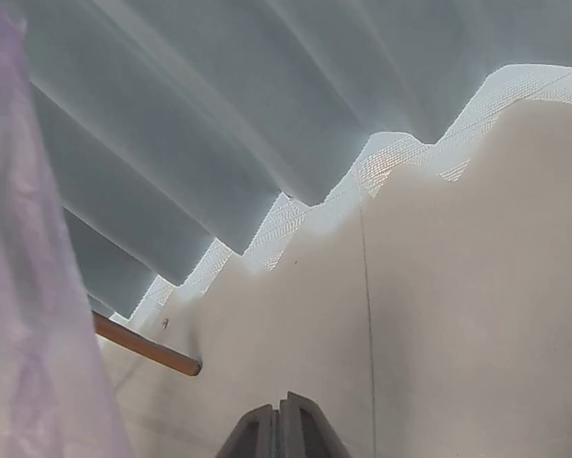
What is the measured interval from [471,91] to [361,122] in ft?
0.562

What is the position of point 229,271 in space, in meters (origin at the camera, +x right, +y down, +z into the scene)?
(-0.116, 0.087, 0.720)

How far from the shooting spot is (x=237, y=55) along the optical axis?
1.461 ft

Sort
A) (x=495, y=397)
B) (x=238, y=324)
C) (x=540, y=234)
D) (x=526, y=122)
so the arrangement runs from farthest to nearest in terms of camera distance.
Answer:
(x=238, y=324) > (x=526, y=122) > (x=540, y=234) > (x=495, y=397)

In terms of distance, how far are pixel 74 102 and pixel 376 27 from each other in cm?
45.3

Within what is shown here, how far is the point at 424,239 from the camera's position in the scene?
0.436 m

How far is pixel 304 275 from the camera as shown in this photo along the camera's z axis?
0.554 m

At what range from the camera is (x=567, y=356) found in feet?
0.779

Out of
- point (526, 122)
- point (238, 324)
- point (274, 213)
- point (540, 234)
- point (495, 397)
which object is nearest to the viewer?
point (495, 397)

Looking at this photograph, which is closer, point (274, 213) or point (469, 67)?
point (469, 67)

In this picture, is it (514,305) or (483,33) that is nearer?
(514,305)

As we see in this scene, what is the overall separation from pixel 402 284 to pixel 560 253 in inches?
7.11

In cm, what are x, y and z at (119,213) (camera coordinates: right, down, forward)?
(-33.5, -3.1, 67.3)

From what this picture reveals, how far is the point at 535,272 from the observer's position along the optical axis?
305 mm

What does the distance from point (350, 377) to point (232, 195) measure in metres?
0.382

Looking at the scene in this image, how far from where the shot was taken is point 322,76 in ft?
1.611

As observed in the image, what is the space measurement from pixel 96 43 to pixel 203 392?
1.831ft

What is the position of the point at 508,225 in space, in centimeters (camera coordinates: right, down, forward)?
(25.1, -0.5, 36.0)

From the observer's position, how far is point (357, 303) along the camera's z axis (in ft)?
1.449

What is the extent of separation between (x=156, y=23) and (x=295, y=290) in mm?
425

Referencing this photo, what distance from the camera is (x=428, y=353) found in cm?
33.3

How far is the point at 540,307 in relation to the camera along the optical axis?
0.922 feet
